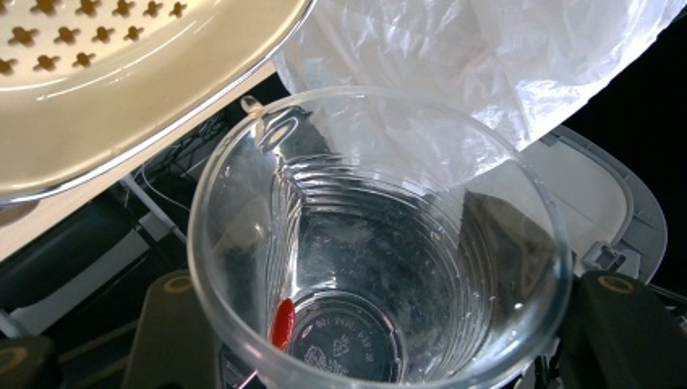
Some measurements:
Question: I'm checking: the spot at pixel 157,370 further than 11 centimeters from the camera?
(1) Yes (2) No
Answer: 2

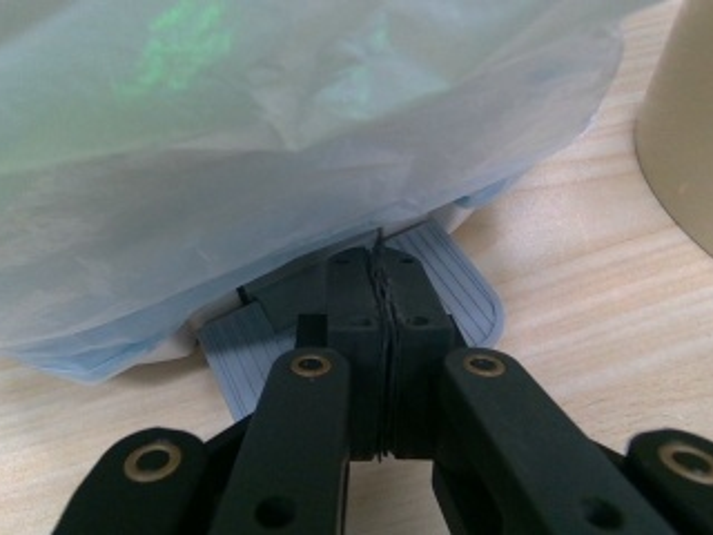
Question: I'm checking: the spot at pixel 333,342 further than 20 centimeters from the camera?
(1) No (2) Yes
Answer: 1

